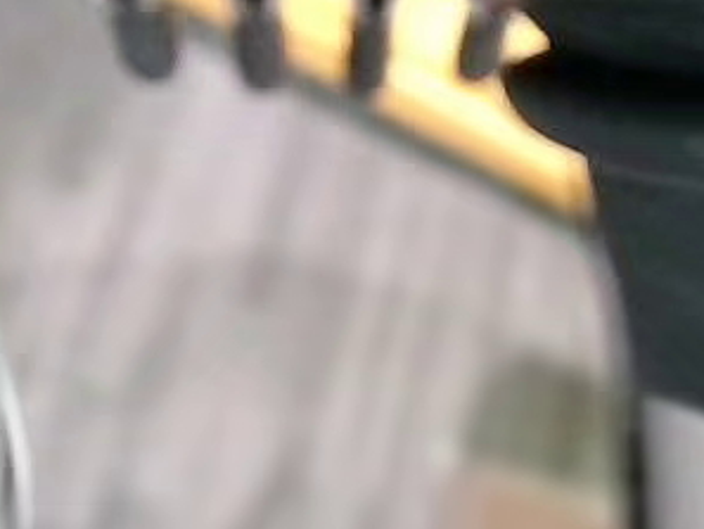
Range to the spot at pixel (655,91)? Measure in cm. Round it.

Maybe 7cm.

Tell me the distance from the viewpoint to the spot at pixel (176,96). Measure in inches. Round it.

Maybe 23in.

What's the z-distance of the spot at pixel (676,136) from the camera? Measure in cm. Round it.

About 6cm from the camera.

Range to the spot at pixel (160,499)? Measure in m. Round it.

Roughly 0.57m.

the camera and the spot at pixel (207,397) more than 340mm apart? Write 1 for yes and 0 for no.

1

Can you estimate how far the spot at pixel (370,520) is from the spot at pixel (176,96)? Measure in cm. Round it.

Approximately 42cm.

